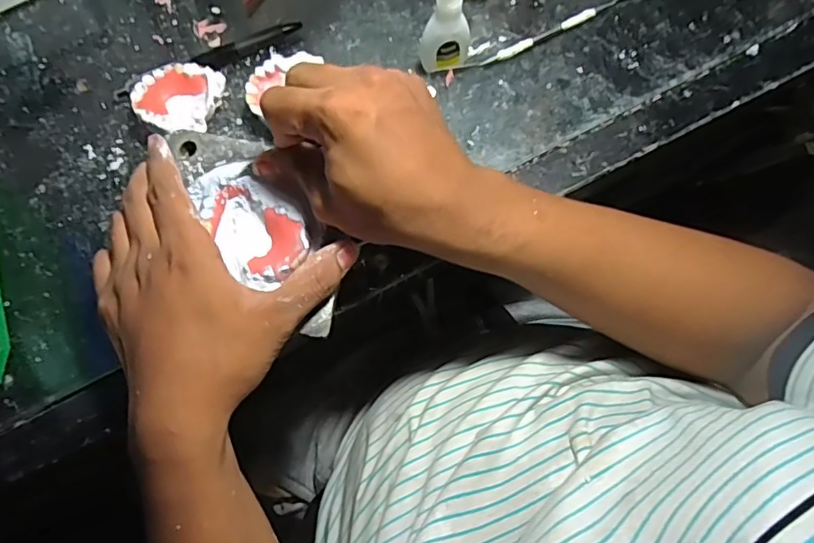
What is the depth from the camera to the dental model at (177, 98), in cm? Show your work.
Opposite edges: (129, 94), (224, 94)
Actual size across the view: about 6.8 cm
Size in pixels = 224 - 129 = 95 px
Focal length: about 550 px
Depth = focal length * actual size / size in pixels = 550 * 6.8 / 95 = 39.4 cm
